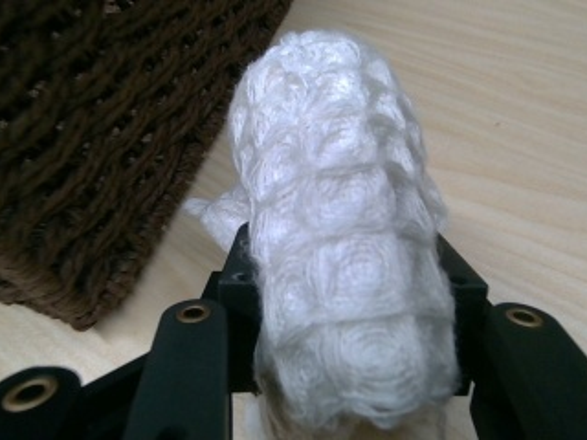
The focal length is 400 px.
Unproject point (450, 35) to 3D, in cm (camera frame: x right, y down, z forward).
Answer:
(8.3, -9.7, 20.8)

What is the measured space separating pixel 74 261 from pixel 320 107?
88 millimetres

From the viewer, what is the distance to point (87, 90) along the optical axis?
11.0cm

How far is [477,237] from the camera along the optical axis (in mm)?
142

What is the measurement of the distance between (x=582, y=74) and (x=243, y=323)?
0.648ft

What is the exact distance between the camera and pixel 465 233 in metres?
0.14

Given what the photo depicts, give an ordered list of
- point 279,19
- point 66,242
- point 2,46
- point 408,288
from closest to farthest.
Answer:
point 408,288 < point 2,46 < point 66,242 < point 279,19

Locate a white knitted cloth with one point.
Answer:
[338, 228]

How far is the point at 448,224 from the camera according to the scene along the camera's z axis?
0.480 feet

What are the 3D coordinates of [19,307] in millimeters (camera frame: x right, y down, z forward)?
(-102, 32, 147)

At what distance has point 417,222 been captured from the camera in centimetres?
6.8

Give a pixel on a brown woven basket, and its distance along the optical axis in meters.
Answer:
[61,129], 0.104 meters

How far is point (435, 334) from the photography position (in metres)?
0.06

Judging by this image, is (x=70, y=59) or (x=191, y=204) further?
(x=191, y=204)

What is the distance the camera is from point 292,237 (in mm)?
68

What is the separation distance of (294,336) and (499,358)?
3.2cm

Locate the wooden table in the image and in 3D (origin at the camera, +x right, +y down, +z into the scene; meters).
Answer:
[567,138], at (0.113, -0.034, 0.162)

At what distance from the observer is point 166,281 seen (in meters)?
0.15

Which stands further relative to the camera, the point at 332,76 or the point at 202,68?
the point at 202,68

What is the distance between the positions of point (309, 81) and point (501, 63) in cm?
16.0
